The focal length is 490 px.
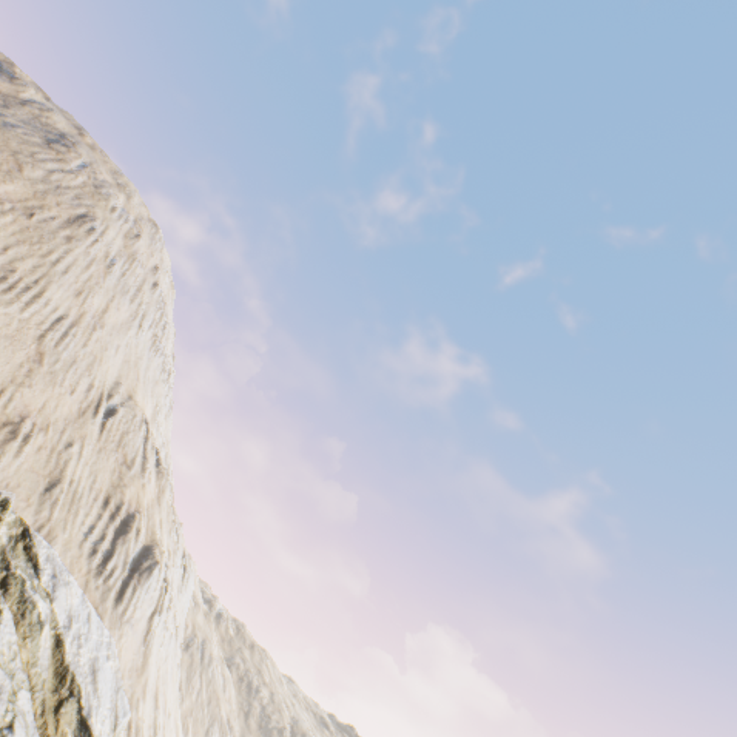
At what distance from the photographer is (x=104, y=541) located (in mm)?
41967

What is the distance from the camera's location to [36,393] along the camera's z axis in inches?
1646

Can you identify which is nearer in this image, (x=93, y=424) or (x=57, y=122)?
(x=93, y=424)

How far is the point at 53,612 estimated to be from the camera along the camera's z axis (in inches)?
692

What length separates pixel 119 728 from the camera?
18665 mm

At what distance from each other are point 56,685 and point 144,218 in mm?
73495

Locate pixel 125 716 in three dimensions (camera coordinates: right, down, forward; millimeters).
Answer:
(-8461, 12033, 19288)

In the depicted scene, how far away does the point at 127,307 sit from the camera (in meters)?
63.7

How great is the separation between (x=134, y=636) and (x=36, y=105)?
6258 centimetres

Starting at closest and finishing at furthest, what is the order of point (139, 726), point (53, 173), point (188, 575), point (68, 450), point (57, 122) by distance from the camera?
point (139, 726) → point (68, 450) → point (53, 173) → point (57, 122) → point (188, 575)

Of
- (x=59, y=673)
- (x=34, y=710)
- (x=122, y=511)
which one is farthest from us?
(x=122, y=511)

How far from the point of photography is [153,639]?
4365 cm

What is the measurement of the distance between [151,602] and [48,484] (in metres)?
13.1

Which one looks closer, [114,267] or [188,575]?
[114,267]

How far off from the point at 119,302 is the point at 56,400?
2087 centimetres

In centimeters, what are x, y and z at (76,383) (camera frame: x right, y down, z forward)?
(-2659, 94, 4798)

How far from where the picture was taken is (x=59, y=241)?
51.1m

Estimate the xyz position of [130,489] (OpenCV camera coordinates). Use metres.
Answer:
(-22.24, 10.93, 49.68)

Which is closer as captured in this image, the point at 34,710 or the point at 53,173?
the point at 34,710

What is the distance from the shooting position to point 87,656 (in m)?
18.4

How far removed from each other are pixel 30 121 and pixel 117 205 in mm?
12349

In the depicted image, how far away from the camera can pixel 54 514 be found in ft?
126

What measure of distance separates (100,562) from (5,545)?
26.9 meters
